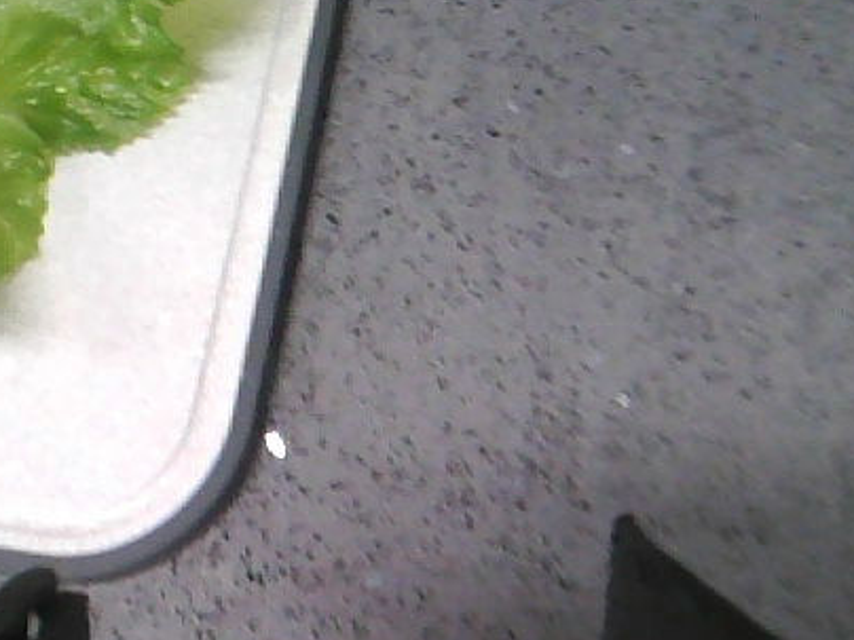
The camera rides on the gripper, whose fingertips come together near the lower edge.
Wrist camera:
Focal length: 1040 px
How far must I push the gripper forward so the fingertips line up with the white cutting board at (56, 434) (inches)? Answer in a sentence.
The axial distance from the jaws to the white cutting board at (56, 434) is 5 in.
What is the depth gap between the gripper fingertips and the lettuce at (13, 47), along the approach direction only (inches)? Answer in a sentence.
The along-axis distance from the fingertips to the lettuce at (13, 47) works out to 8 in.
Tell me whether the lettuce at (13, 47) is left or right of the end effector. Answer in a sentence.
From the hand's current position, the lettuce at (13, 47) is to the left.
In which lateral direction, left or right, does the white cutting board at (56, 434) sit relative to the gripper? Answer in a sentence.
To center on the white cutting board at (56, 434), the arm must translate left.
